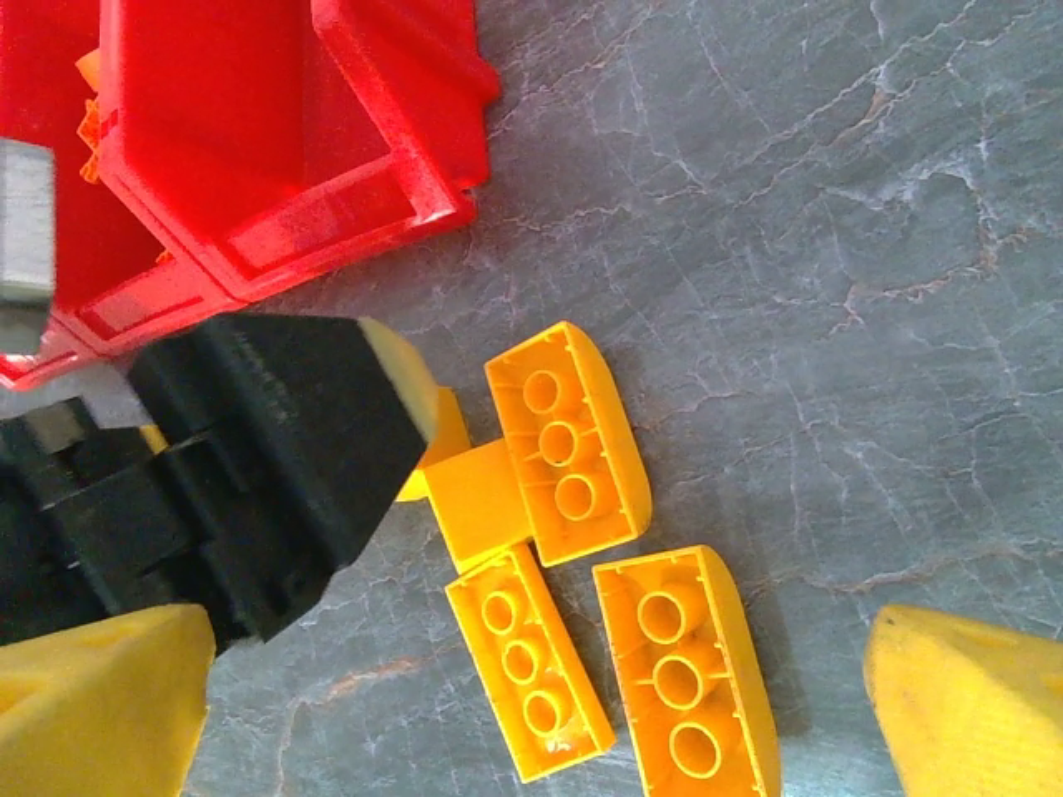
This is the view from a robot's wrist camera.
Quick check: the yellow plastic lego plate located at (577, 464) wider than 70 millimetres? Answer: No
So how long's the yellow plastic lego plate located at (577, 464)? Answer: Around 64 millimetres long.
Compute the norm of the vector from the yellow plastic lego plate located at (577, 464) to the yellow plastic brick located at (685, 660). Answer: The distance is about 58 millimetres.
